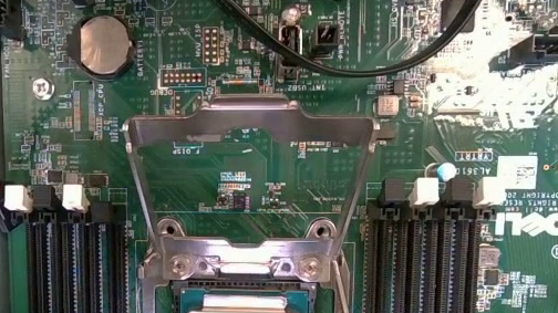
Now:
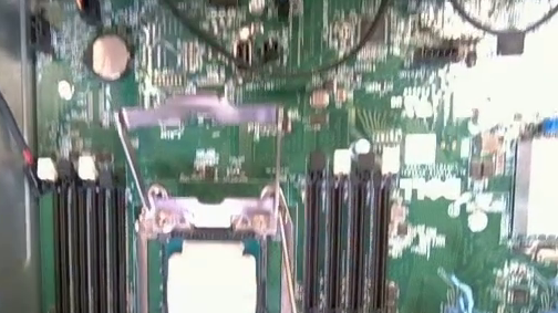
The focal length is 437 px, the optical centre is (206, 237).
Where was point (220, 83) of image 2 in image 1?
[254, 83]
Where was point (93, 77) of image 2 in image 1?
[81, 73]
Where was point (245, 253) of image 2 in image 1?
[288, 309]
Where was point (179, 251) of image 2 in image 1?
[199, 306]
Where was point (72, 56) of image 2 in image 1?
[51, 43]
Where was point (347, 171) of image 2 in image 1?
[432, 203]
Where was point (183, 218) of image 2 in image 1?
[204, 262]
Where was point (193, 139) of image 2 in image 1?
[216, 157]
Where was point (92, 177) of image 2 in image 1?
[80, 207]
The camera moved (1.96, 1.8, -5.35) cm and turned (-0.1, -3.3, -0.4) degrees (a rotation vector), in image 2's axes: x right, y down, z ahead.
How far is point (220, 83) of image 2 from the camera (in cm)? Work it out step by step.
Same point in image 1: (254, 83)
Lens distortion: small
With the camera's turn undone = (254, 83) rotated by (0.1, 3.3, 0.4) degrees = (281, 81)
Shift in x = 281 − 220 = 61 px
Pixels from centre = 281 − 206 = 75 px
Depth = (focal length × move right − pixels from centre × move ahead) ÷ shift = (437 × 1.96 − 75 × (-5.35)) ÷ 61 = (856.52 − (-401.25)) ÷ 61 = 1257.77 ÷ 61 = 20.6 cm
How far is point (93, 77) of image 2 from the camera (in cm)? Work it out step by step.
Same point in image 1: (81, 73)
Lens distortion: small
With the camera's turn undone = (81, 73) rotated by (0.1, 3.3, 0.4) degrees = (109, 74)
Shift in x = 109 − 93 = 16 px
Pixels from centre = 109 − 206 = -97 px
Depth = (focal length × move right − pixels from centre × move ahead) ÷ shift = (437 × 1.96 − (-97) × (-5.35)) ÷ 16 = (856.52 − 518.95) ÷ 16 = 337.57 ÷ 16 = 21.1 cm
